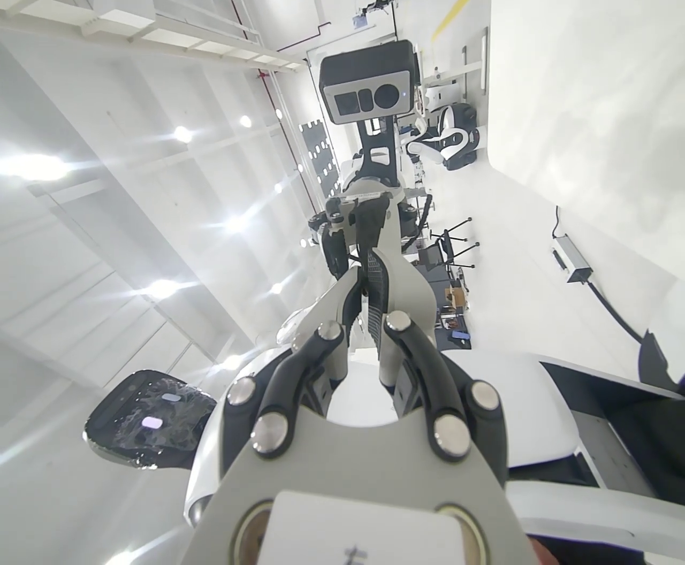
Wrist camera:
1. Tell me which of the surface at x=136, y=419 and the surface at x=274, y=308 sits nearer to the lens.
The closer one is the surface at x=136, y=419.
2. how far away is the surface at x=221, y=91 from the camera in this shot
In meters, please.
I'd estimate 4.91m.
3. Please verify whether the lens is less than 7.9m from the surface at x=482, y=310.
Yep
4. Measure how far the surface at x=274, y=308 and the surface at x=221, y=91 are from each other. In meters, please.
It comes to 4.67m.
